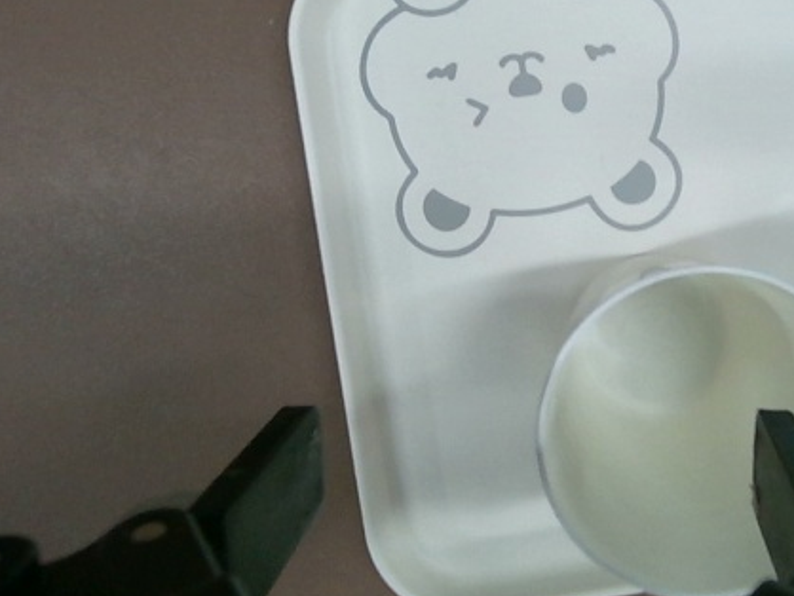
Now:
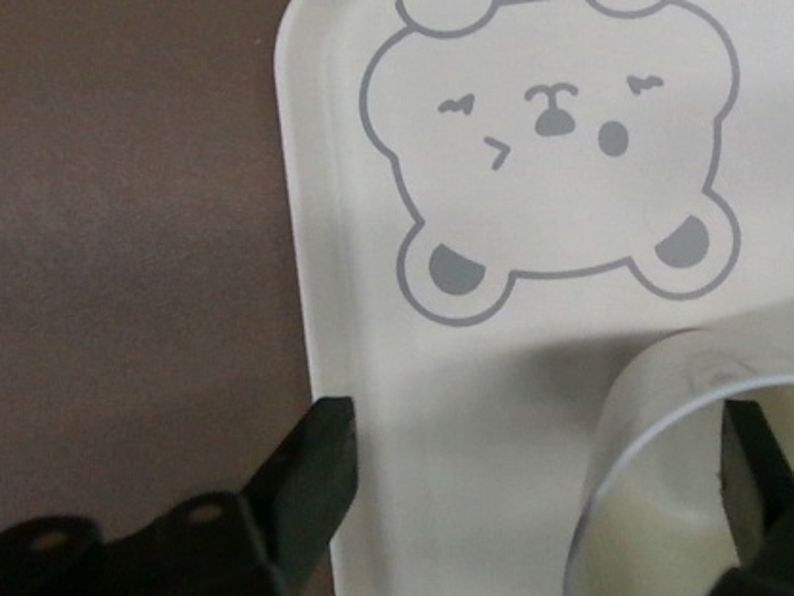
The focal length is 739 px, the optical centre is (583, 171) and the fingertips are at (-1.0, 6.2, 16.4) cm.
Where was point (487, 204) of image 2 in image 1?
[470, 154]
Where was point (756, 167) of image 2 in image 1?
[694, 120]
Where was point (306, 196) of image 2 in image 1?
[319, 151]
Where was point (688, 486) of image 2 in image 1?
[639, 382]
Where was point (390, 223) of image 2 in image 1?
[389, 172]
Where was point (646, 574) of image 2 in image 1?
[606, 450]
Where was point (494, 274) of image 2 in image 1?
[478, 213]
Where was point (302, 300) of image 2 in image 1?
[319, 237]
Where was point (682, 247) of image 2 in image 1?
[634, 187]
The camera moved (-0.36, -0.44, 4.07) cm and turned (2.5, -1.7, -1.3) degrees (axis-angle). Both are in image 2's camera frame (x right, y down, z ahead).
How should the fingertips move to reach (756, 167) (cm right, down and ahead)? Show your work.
Same point in image 1: (694, 120)
Lens distortion: small
Corrected for the turn = (694, 120) rotated by (-2.5, 1.7, 1.3) degrees = (717, 155)
Disparity in x = 717 - 756 = -39 px
Pixels from centre = 717 - 583 = 134 px
Depth = (focal length * move right - pixels from centre * move ahead) / disparity = (739 * (-0.36) - 134 * 4.07) / (-39) = (-266.04 - 545.38) / (-39) = -811.42 / (-39) = 20.8 cm
Right of the camera = (x - centre x) * depth / focal length = (756 - 583) * 20.8 / 739 = 4.9 cm
Down from the camera = (y - centre y) * depth / focal length = (167 - 171) * 20.8 / 739 = -0.1 cm
From the fingertips = (right, down, depth) - fingertips = (4.9, -0.1, 20.8) - (-1.0, 6.2, 16.4) = (5.9, -6.3, 4.4) cm
Is that point where the fingertips would close? no
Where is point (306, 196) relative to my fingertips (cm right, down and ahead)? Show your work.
Same point in image 1: (319, 151)
Lens distortion: small
Corrected for the turn = (319, 151) rotated by (-2.5, 1.7, 1.3) degrees = (344, 178)
Disparity in x = 344 - 306 = 38 px
Pixels from centre = 344 - 583 = -239 px
Depth = (focal length * move right - pixels from centre * move ahead) / disparity = (739 * (-0.36) - (-239) * 4.07) / 38 = (-266.04 - (-972.73)) / 38 = 706.69 / 38 = 18.6 cm
Right of the camera = (x - centre x) * depth / focal length = (306 - 583) * 18.6 / 739 = -7.0 cm
Down from the camera = (y - centre y) * depth / focal length = (196 - 171) * 18.6 / 739 = 0.6 cm
From the fingertips = (right, down, depth) - fingertips = (-7.0, 0.6, 18.6) - (-1.0, 6.2, 16.4) = (-6.0, -5.6, 2.2) cm
Is that point where the fingertips would close? no
